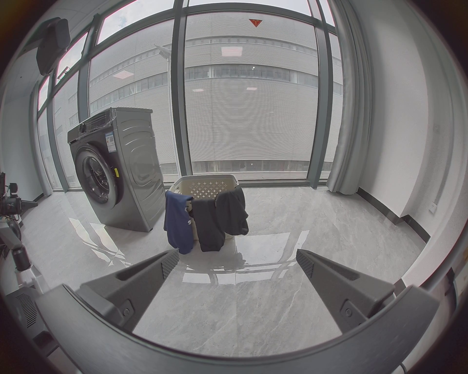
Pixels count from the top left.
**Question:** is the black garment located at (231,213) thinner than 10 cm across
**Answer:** nope

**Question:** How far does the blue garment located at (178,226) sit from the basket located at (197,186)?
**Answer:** approximately 32.1 cm

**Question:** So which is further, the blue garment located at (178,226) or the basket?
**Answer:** the basket

